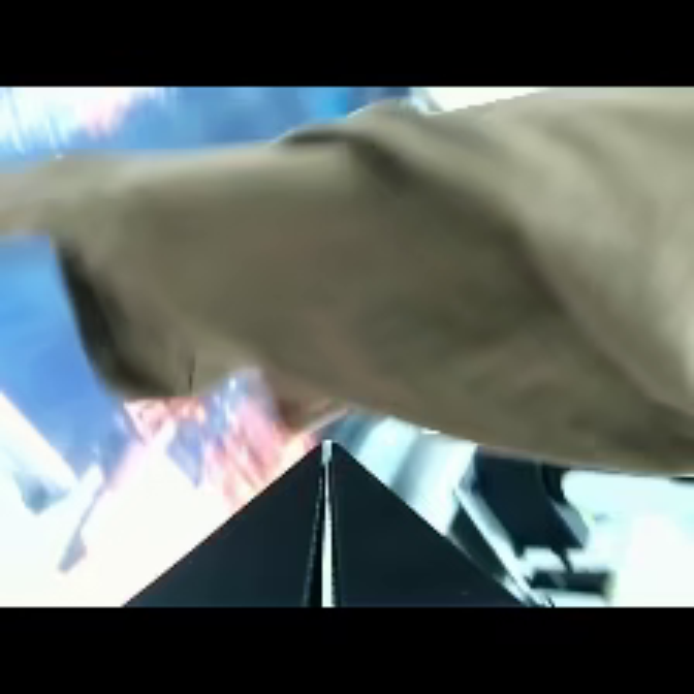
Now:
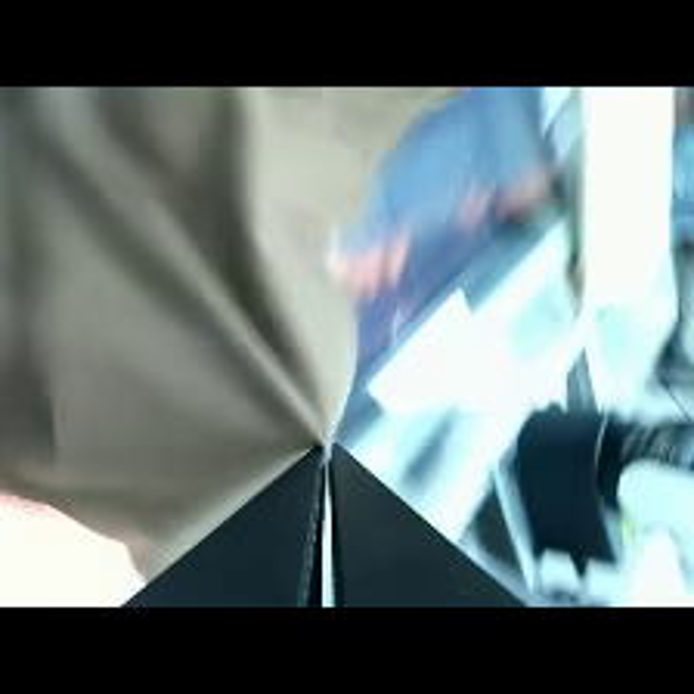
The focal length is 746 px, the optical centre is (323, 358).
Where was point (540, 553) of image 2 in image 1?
[521, 550]
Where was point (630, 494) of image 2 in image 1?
[576, 492]
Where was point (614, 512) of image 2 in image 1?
[570, 510]
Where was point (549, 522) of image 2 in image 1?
[521, 525]
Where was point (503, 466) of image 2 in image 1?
[468, 487]
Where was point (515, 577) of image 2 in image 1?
[504, 578]
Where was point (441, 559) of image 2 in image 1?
on the gripper
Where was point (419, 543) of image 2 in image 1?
on the gripper
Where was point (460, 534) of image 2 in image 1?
hidden
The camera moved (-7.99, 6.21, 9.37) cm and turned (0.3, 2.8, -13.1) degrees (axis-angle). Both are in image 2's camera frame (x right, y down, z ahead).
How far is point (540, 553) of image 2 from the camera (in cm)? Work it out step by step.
Same point in image 1: (521, 550)
Lens distortion: small
Without the rotation = (521, 550) rotated by (-0.3, -2.8, 13.1) degrees = (435, 588)
Disparity in x = 435 - 540 = -105 px
Pixels from centre = 435 - 323 = 112 px
Depth = (focal length × move right - pixels from centre × move ahead) / disparity = (746 × (-7.99) - 112 × 9.37) / (-105) = (-5960.54 - 1049.44) / (-105) = -7009.98 / (-105) = 66.8 cm
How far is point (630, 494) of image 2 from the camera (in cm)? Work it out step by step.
Same point in image 1: (576, 492)
Lens distortion: small
Without the rotation = (576, 492) rotated by (-0.3, -2.8, 13.1) degrees = (500, 543)
Disparity in x = 500 - 630 = -130 px
Pixels from centre = 500 - 323 = 177 px
Depth = (focal length × move right - pixels from centre × move ahead) / disparity = (746 × (-7.99) - 177 × 9.37) / (-130) = (-5960.54 - 1658.49) / (-130) = -7619.03 / (-130) = 58.6 cm
